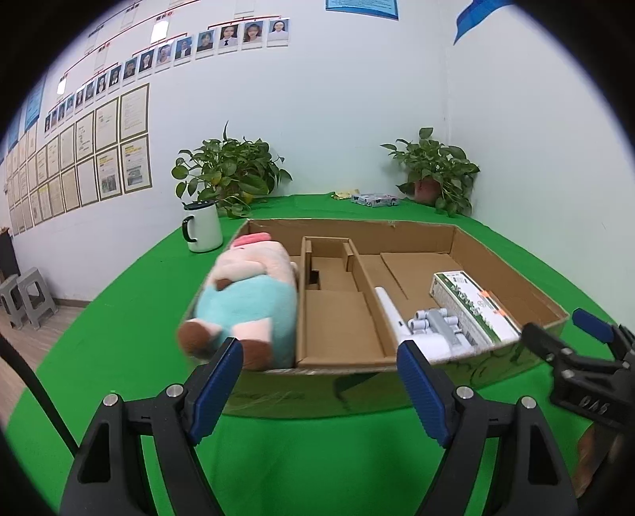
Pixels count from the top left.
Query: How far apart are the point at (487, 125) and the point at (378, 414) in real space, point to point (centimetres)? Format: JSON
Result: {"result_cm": 111.0}
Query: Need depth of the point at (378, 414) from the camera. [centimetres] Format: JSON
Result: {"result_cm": 19.1}
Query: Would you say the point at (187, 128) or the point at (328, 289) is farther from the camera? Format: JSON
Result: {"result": "point at (187, 128)"}
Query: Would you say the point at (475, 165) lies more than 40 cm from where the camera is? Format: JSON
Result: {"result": true}
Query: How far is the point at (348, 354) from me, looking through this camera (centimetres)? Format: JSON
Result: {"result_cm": 19.9}
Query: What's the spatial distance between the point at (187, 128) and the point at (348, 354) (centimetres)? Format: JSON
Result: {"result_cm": 132.5}
